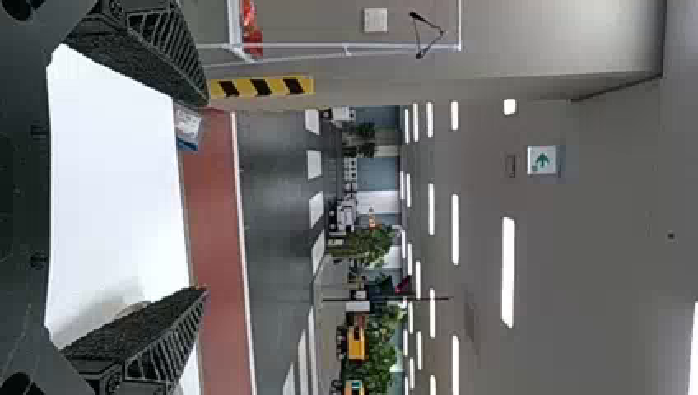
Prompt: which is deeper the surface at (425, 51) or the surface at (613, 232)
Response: surface at (613, 232)

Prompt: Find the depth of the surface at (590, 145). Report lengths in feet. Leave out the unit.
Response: 8.4

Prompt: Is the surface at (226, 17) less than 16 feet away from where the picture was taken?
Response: yes

